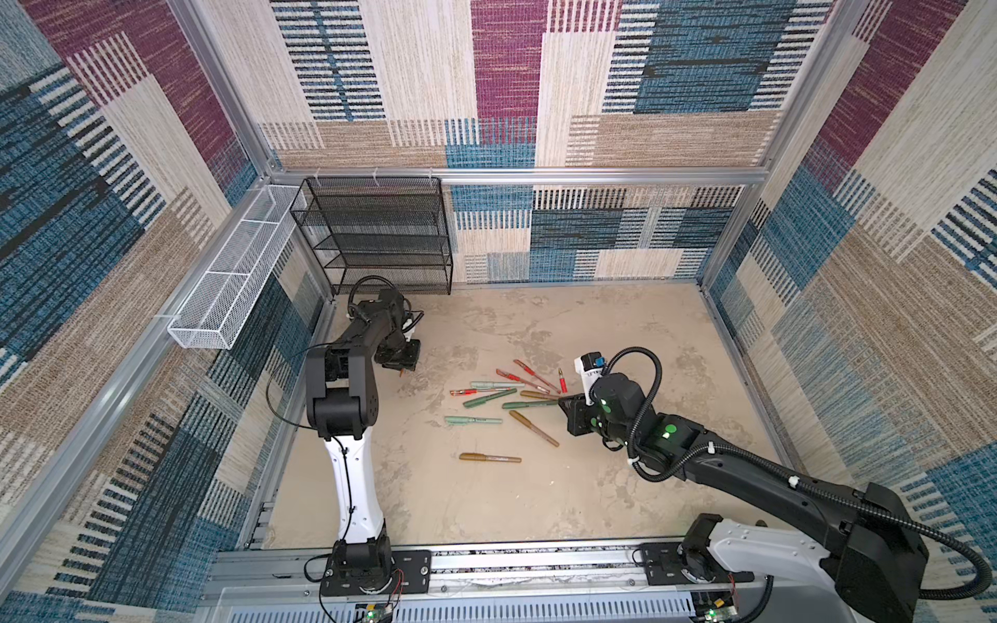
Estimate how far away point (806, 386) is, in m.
0.87
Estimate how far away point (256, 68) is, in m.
0.78
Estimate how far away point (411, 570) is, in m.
0.75
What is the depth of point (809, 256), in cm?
84.4
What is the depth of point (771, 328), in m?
0.97
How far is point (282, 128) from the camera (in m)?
0.88
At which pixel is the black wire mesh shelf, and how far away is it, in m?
(369, 234), 1.111 m
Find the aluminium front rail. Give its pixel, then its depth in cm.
(234, 587), 73.9 cm
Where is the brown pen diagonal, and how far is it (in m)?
(529, 424), 0.928 m
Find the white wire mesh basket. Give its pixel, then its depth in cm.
(214, 311), 72.0 cm
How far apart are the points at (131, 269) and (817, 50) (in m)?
1.29
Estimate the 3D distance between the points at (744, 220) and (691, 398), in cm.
50.6
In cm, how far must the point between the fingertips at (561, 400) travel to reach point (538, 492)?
21.0
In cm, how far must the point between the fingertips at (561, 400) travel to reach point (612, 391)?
22.1
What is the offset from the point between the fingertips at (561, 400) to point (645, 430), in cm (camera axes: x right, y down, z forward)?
10.2, 0.8, -20.0
